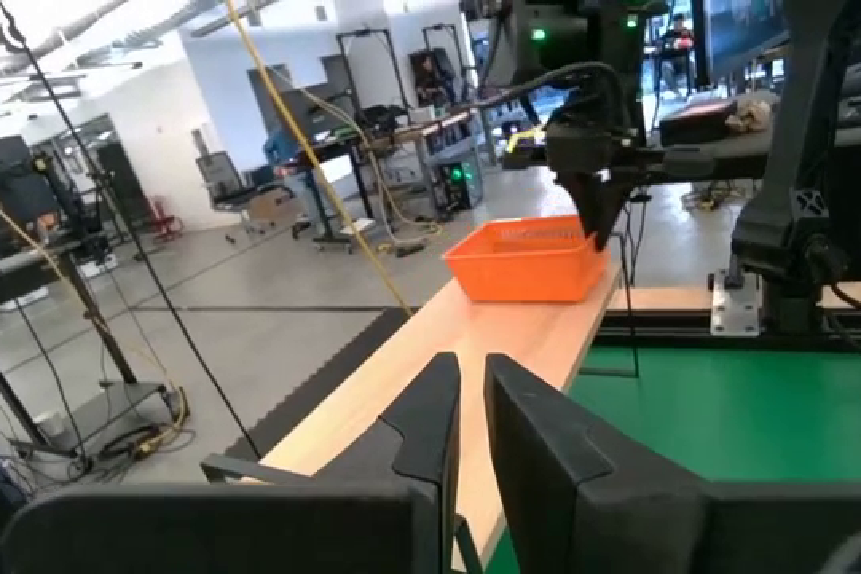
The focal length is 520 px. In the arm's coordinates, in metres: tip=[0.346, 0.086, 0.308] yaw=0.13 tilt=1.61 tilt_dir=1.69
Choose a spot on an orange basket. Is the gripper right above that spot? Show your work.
Orange basket: at (523, 260)
Going straight down, the gripper lands: below the image
Error right in the image ~ 0.067 m
Error up in the image ~ 0.391 m
Image right, in the arm's axes = (cos(yaw), sin(yaw)) = (cos(0.13), sin(0.13)) = (0.992, 0.130)
Image up, in the arm's axes = (-sin(yaw), cos(yaw)) = (-0.130, 0.992)
Move = error right * image right + error up * image up = 0.067 * (0.992, 0.130) + 0.391 * (-0.130, 0.992) = (0.016, 0.397) m
Target = tip + move = (0.346, 0.086) + (0.016, 0.397) = (0.362, 0.483) m
Distance to move = sqrt(0.016**2 + 0.397**2) = 0.397 m
Lined up (within 0.02 m)? 0.397 >= 0.02, so no
